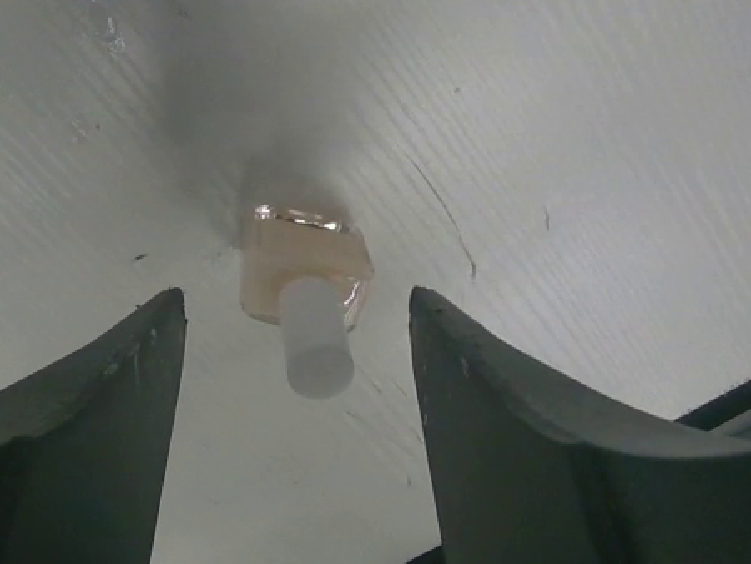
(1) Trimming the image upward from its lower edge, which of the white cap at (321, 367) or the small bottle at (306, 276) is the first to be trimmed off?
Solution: The white cap.
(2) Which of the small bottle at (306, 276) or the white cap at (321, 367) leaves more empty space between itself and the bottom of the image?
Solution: The small bottle.
